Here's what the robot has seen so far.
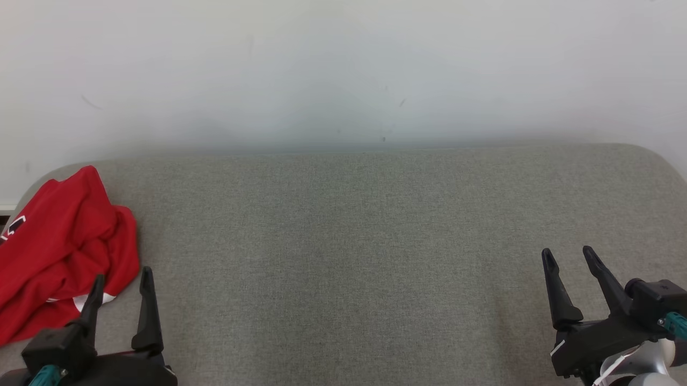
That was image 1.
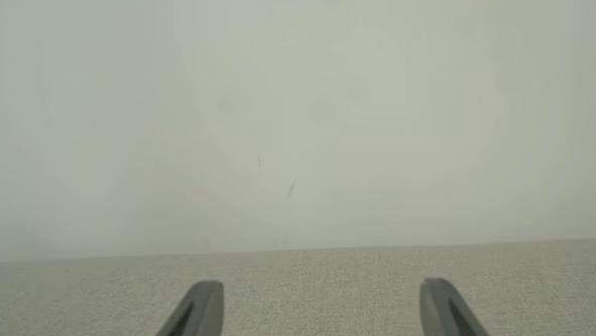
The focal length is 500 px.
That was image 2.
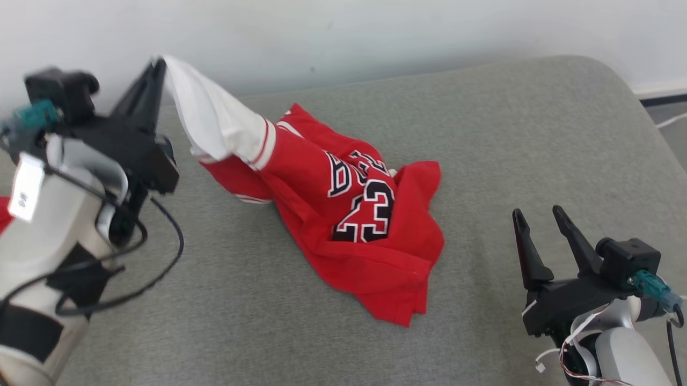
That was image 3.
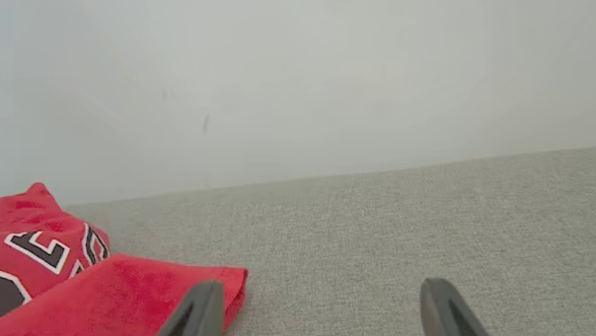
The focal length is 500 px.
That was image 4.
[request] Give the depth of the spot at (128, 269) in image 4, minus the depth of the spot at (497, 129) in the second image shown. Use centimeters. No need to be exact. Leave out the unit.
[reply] -29
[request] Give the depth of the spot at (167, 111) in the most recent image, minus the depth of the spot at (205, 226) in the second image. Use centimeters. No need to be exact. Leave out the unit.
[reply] -9
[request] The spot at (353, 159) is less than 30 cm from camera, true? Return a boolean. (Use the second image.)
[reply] false
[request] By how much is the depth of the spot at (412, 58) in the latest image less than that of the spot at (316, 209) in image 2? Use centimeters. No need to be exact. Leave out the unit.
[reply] 9
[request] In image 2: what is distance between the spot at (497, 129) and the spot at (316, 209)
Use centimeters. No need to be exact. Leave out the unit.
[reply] 22
